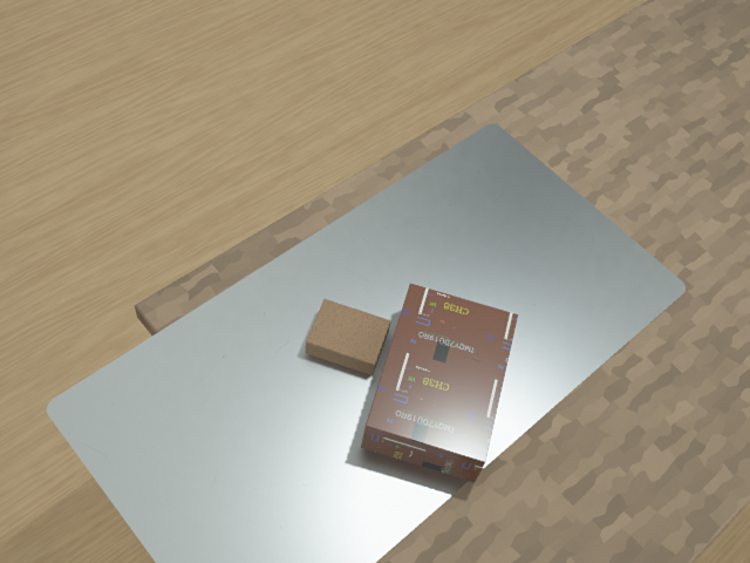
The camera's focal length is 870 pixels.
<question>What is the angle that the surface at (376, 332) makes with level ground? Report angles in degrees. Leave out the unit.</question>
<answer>0</answer>
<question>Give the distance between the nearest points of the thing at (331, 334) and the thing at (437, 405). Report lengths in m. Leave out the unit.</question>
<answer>0.008</answer>
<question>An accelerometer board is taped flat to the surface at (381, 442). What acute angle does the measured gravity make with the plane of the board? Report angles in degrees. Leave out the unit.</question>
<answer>0</answer>
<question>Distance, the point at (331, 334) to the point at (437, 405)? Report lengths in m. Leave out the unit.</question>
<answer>0.141</answer>
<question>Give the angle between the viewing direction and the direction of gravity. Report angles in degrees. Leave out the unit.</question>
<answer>34</answer>
